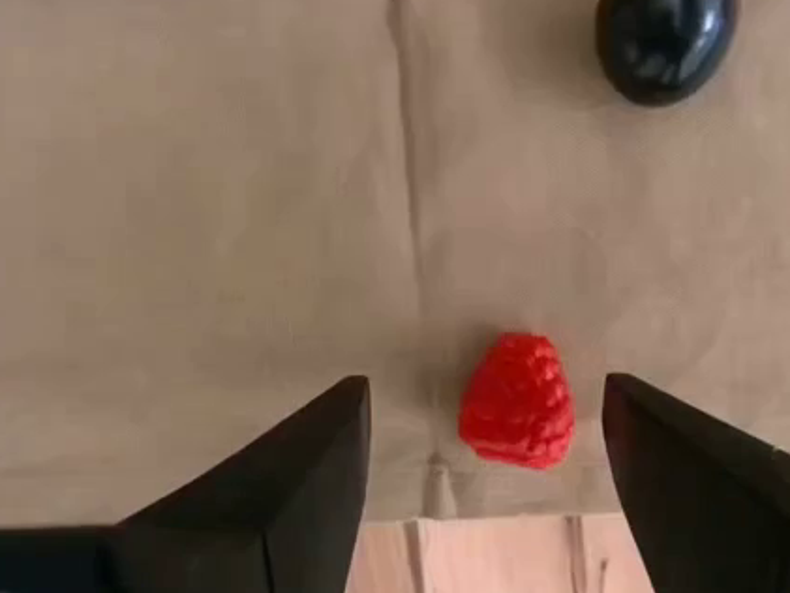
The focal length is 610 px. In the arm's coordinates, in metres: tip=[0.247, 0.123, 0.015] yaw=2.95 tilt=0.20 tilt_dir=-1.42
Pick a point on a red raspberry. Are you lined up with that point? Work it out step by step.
Red raspberry: at (515, 417)
Where the gripper would land: (495, 377)
Error right in the image ≈ 0.004 m
Error up in the image ≈ -0.006 m
Image right, in the arm's axes = (cos(yaw), sin(yaw)) = (cos(2.95), sin(2.95)) = (-0.982, 0.190)
Image up, in the arm's axes = (-sin(yaw), cos(yaw)) = (-0.190, -0.982)
Move = error right × image right + error up × image up = 0.004 × (-0.982, 0.190) + (-0.006) × (-0.190, -0.982) = (-0.003, 0.007) m
New position = tip + move = (0.247, 0.123) + (-0.003, 0.007) = (0.244, 0.130) m
Distance to move = √((-0.003)² + 0.007²) = 0.008 m
Lined up (within 0.02 m)? 0.008 < 0.02, so yes
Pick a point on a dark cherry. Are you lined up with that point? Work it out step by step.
Dark cherry: at (670, 0)
Where the gripper would land: (495, 377)
Error right in the image ≈ 0.028 m
Error up in the image ≈ 0.070 m
Image right, in the arm's axes = (cos(yaw), sin(yaw)) = (cos(2.95), sin(2.95)) = (-0.982, 0.190)
Image up, in the arm's axes = (-sin(yaw), cos(yaw)) = (-0.190, -0.982)
Move = error right × image right + error up × image up = 0.028 × (-0.982, 0.190) + 0.070 × (-0.190, -0.982) = (-0.041, -0.063) m
New position = tip + move = (0.247, 0.123) + (-0.041, -0.063) = (0.206, 0.060) m
Distance to move = √((-0.041)² + (-0.063)²) = 0.075 m
Lined up (within 0.02 m)? 0.075 ≥ 0.02, so no
